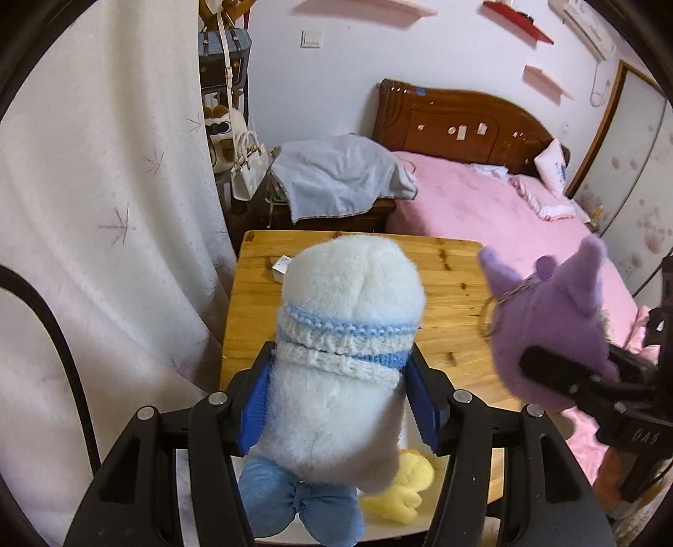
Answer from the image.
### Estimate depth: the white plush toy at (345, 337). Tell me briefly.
Roughly 0.087 m from the viewpoint.

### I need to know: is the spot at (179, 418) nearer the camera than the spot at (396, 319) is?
yes

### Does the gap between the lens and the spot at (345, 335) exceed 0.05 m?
yes

